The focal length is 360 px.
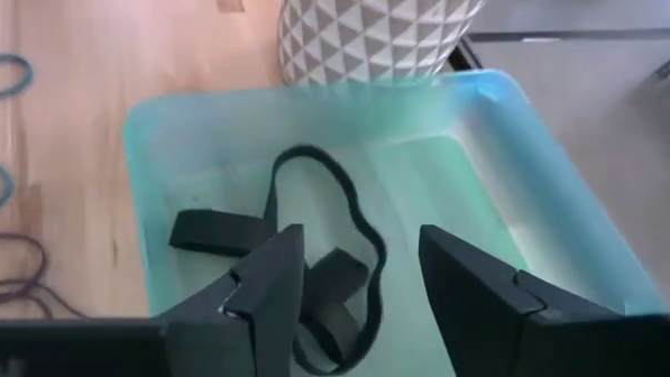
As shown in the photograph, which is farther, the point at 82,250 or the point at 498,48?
the point at 498,48

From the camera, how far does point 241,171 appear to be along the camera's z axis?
24.4 cm

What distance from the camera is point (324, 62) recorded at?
0.238 metres

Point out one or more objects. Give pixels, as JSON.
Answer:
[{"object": "black rubber band", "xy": [355, 204]}]

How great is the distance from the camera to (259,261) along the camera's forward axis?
0.079 metres

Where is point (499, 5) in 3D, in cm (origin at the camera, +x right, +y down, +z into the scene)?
(100.7, -112.0, 219.2)

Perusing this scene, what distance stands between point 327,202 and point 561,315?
198 mm

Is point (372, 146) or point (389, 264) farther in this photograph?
point (372, 146)

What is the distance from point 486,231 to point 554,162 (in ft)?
0.224

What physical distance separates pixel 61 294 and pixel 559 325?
22.1cm

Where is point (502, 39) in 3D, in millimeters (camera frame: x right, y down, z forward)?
(931, -828, 2006)

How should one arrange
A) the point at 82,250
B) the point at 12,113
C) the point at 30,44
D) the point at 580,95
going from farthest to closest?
the point at 580,95
the point at 30,44
the point at 12,113
the point at 82,250

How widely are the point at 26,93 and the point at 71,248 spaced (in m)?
0.114

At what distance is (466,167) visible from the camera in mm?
302

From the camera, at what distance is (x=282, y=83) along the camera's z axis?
29.2 cm

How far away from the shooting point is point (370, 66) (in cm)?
23.0

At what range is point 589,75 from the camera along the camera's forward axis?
2.054 metres

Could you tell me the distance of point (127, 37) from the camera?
10.79 inches
